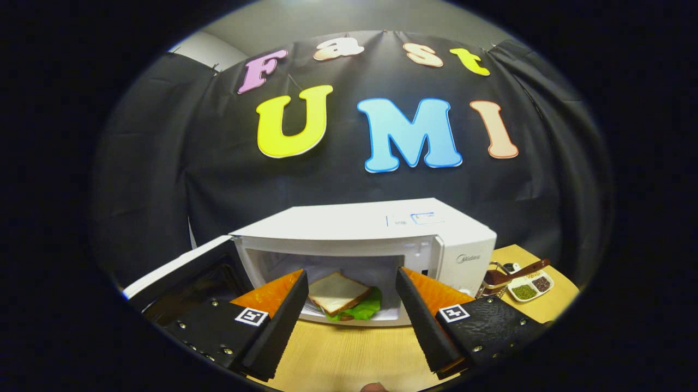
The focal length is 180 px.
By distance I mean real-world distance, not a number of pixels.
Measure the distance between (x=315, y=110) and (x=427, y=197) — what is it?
20.86 inches

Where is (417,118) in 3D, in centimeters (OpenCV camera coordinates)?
(23.5, -32.6, 52.2)

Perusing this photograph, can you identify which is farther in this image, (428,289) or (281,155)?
(281,155)

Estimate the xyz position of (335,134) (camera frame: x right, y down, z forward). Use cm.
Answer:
(-5.4, -25.4, 55.9)

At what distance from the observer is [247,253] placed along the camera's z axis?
238mm

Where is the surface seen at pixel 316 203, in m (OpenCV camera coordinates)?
(-0.118, 0.014, 0.580)

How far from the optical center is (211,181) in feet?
2.039

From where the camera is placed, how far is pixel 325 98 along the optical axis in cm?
55.1

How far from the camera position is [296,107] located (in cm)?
56.5

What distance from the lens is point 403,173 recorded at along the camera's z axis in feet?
1.777

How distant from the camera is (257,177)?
59.9cm

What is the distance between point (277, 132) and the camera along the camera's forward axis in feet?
1.877

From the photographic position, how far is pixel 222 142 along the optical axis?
0.609 meters

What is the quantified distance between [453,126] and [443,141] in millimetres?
93

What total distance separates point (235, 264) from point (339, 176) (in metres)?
0.430

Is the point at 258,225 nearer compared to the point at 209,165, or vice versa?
the point at 258,225

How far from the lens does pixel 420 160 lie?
53.2 cm

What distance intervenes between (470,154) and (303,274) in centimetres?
65.0

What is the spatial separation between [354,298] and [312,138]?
21.57 inches

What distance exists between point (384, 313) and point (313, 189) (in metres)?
0.467

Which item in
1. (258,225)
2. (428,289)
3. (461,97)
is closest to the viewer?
(428,289)

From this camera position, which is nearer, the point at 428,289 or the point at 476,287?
the point at 428,289

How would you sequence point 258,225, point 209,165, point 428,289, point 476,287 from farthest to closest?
1. point 209,165
2. point 258,225
3. point 476,287
4. point 428,289
